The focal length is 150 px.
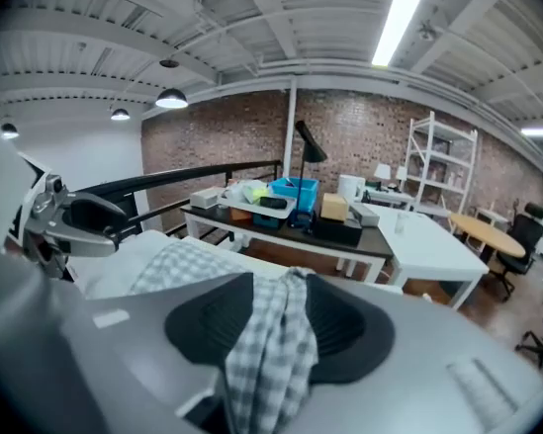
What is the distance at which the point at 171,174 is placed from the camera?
82.9cm

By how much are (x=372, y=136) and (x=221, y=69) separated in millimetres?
3466

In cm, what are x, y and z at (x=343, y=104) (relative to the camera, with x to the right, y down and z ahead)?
(124.4, -193.7, 199.6)

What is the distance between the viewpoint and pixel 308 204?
92.6 centimetres

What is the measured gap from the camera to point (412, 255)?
1.621 feet

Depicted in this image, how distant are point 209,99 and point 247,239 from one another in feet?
11.376

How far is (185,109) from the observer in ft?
10.377

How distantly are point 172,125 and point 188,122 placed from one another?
30.51 inches

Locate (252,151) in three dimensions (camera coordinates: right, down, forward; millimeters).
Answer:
(-402, -1358, 2928)

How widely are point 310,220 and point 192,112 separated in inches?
168.27

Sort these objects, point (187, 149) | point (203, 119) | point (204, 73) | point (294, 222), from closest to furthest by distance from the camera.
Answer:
point (294, 222)
point (204, 73)
point (203, 119)
point (187, 149)

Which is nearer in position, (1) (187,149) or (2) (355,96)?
(2) (355,96)

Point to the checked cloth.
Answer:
(269, 352)

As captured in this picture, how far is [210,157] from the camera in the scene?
3362mm

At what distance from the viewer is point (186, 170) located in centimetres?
93.5

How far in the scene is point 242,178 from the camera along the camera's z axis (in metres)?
3.230

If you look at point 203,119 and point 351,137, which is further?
point 203,119

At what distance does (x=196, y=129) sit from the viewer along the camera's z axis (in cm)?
324.3
